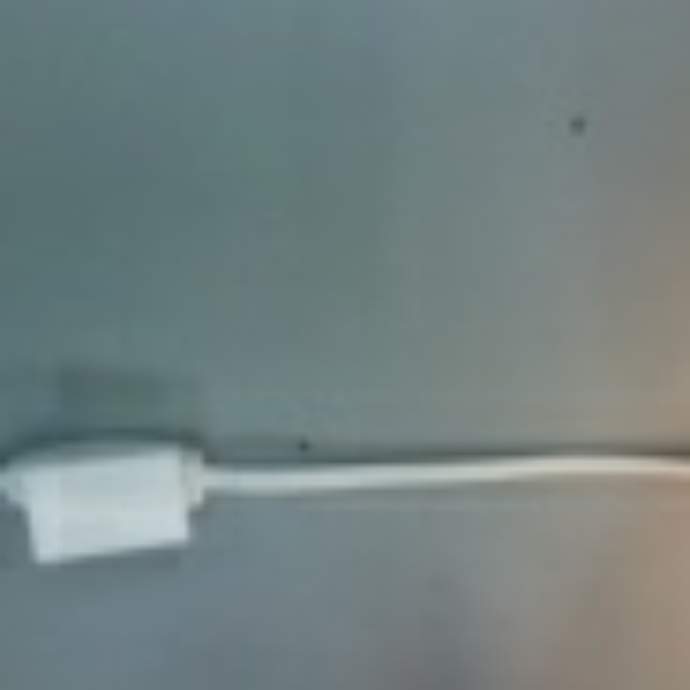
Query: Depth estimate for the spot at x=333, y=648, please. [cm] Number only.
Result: 37.1
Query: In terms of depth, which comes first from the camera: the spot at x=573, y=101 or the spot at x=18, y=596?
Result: spot at x=573, y=101
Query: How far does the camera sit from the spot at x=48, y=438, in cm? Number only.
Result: 34.5
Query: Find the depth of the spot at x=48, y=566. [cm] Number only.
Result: 36.2
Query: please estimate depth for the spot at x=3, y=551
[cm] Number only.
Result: 36.0
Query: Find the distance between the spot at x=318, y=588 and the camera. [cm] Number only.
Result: 36.3
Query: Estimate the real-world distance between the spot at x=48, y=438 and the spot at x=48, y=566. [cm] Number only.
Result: 4.6
